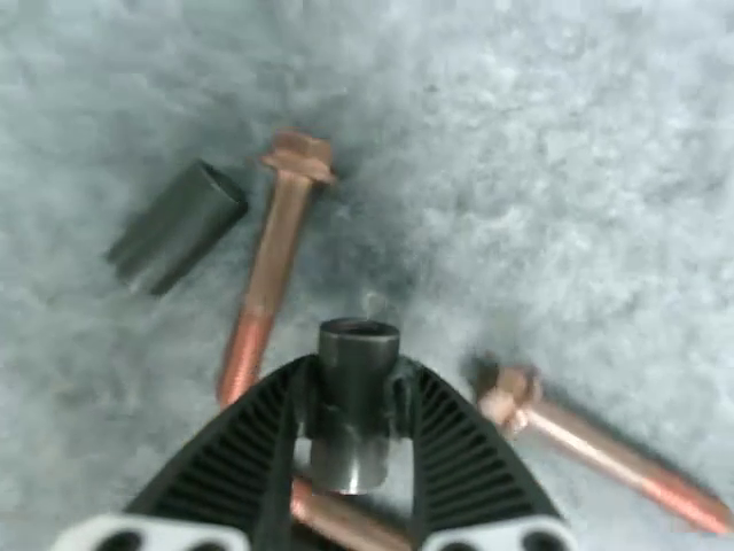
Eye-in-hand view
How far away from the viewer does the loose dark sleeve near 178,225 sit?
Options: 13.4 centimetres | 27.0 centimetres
13.4 centimetres
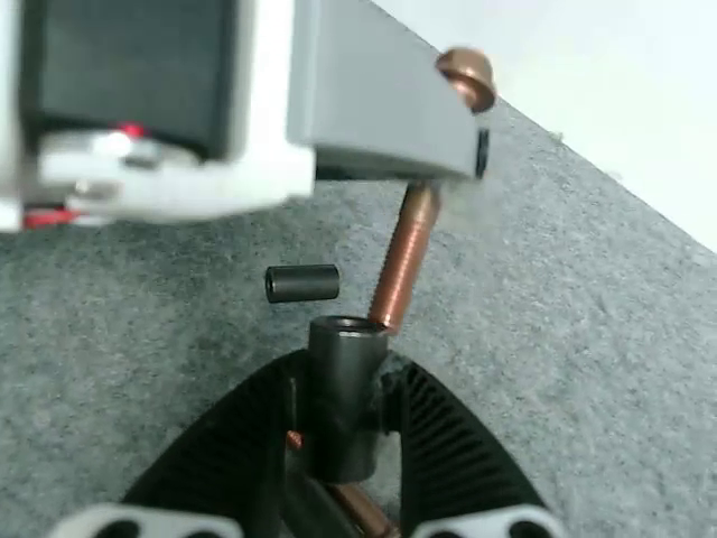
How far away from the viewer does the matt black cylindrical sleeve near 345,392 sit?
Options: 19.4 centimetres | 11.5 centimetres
11.5 centimetres
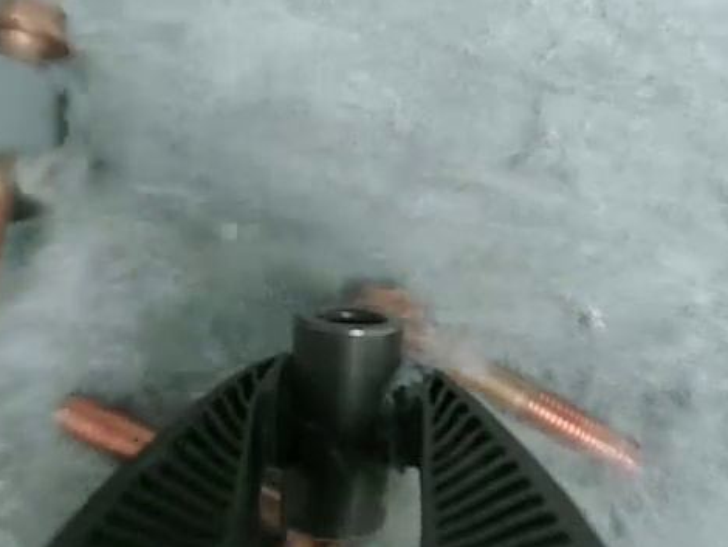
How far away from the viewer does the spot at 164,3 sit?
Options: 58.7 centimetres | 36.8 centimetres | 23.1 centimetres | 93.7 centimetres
23.1 centimetres
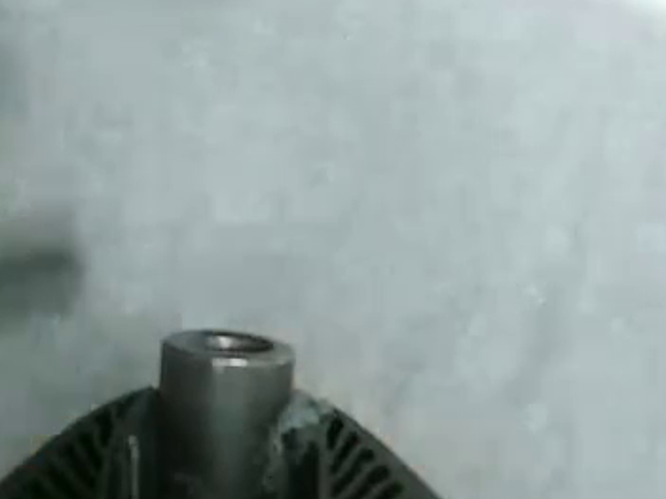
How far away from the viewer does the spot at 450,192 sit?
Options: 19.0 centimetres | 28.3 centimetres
28.3 centimetres
